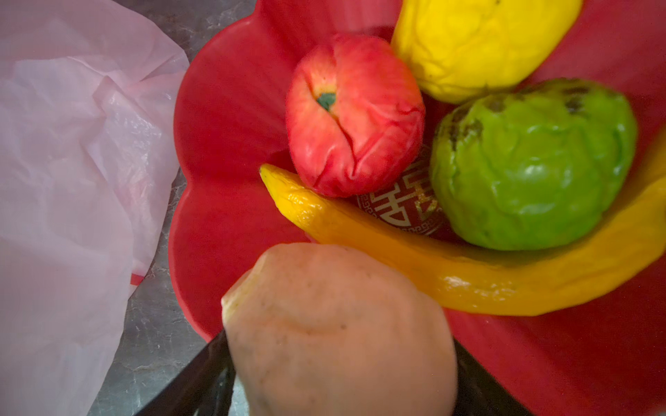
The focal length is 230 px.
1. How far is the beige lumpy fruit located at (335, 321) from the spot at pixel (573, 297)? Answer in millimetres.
110 millimetres
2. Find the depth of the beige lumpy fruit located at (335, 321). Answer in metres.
0.068 metres
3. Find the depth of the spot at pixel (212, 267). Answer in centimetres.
12.6 centimetres
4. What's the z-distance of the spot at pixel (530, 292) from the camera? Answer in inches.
4.1 inches
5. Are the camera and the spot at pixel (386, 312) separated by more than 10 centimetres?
no
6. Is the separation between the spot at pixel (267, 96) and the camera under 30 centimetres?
yes
